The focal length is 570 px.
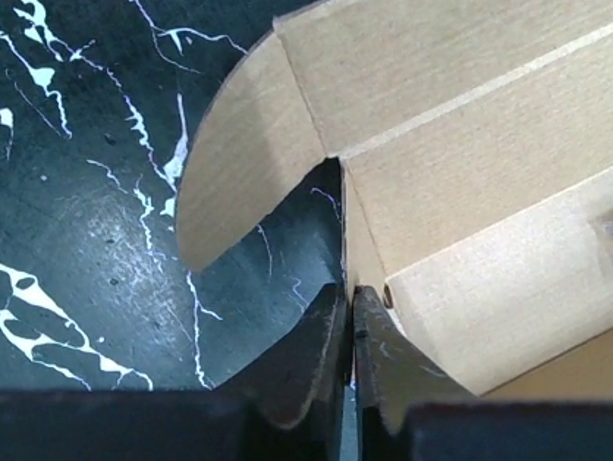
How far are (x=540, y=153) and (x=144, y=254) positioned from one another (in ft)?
0.530

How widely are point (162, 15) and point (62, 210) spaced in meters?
0.087

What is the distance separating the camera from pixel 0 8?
0.219m

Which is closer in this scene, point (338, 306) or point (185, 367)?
point (338, 306)

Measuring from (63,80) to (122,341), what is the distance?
10.9cm

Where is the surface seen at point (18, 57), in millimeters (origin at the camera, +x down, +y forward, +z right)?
(-65, 223, -109)

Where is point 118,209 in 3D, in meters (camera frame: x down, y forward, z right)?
(-0.009, 0.239, -0.076)

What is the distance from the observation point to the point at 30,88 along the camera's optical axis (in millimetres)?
226

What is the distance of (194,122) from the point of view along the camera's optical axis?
0.236 metres

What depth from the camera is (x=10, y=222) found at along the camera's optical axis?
235mm

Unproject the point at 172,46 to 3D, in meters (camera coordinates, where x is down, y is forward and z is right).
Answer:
(-0.073, 0.229, -0.053)

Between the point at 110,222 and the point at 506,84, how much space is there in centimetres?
17.0

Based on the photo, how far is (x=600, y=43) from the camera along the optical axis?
0.129 m

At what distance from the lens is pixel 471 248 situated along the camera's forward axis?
260mm

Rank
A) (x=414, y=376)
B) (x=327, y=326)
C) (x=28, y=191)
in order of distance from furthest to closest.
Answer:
(x=28, y=191), (x=327, y=326), (x=414, y=376)

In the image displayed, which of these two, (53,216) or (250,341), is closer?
(53,216)

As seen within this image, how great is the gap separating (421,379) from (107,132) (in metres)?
0.187

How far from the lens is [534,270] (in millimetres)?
267

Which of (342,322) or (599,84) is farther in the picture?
(599,84)

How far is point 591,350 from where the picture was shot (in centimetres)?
27.3

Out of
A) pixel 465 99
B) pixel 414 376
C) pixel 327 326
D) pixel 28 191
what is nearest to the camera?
pixel 414 376

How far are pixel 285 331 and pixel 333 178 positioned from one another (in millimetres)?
72

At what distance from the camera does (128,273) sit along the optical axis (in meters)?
0.245
